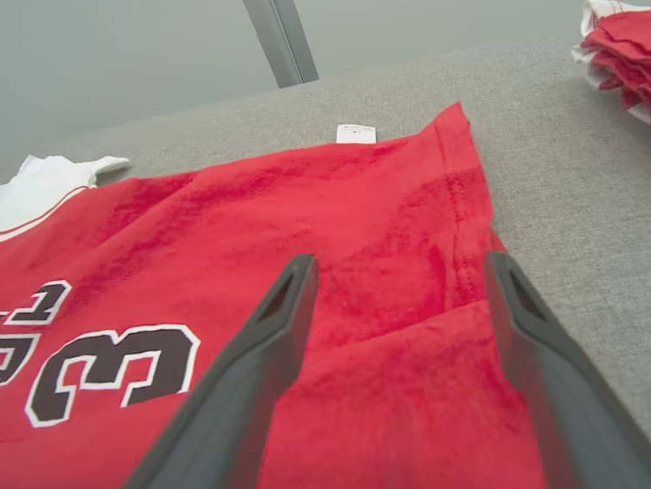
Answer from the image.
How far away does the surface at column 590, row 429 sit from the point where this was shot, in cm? Around 6.0 centimetres.
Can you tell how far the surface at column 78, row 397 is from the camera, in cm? It's about 19.9 centimetres away.
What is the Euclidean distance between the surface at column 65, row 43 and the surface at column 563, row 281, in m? The distance is about 0.836 metres.
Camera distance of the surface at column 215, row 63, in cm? I'd say 71.9 centimetres.
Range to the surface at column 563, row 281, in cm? About 16.6 centimetres.
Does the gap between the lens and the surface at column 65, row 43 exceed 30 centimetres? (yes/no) yes
